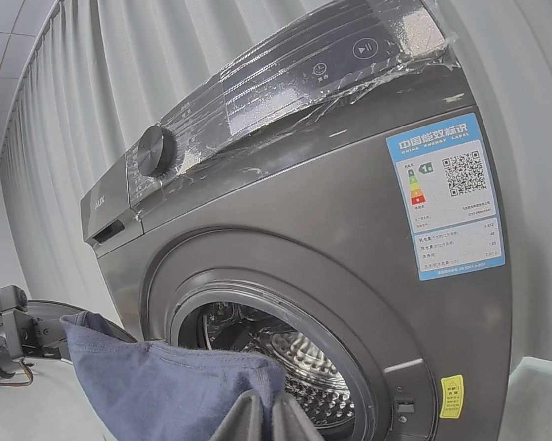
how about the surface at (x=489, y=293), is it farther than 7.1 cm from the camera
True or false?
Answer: true
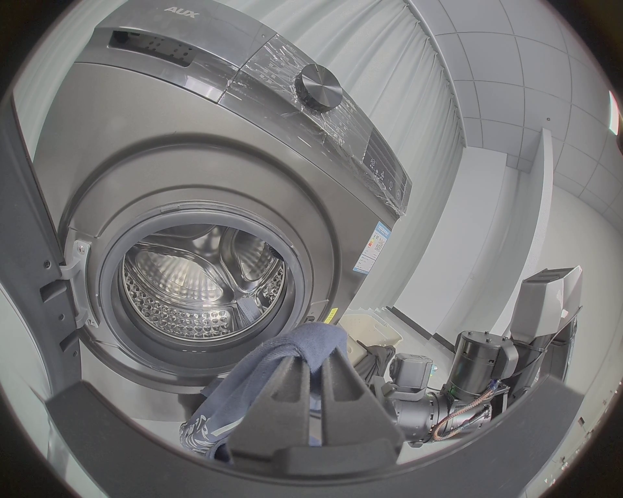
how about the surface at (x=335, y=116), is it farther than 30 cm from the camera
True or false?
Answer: false
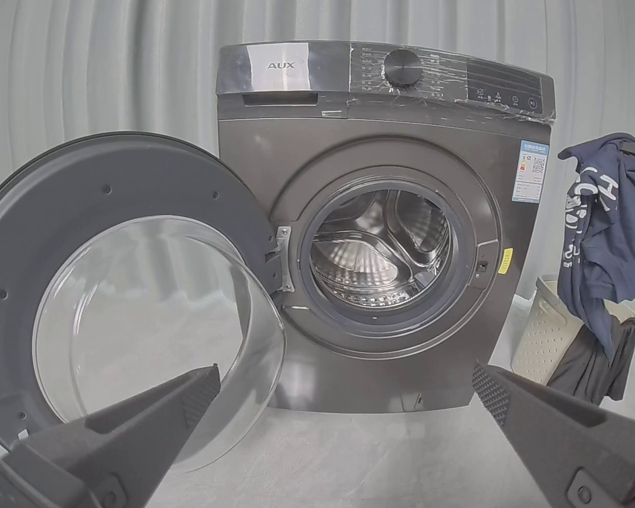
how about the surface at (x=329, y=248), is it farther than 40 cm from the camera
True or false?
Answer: true
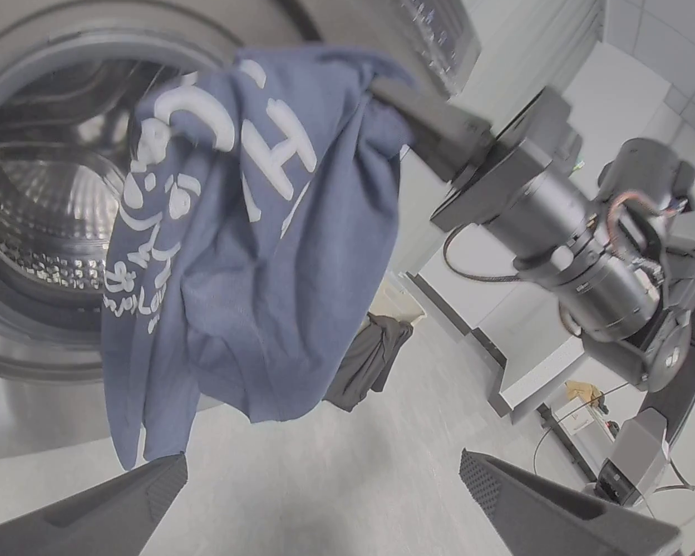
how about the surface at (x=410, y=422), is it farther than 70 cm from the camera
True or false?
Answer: true
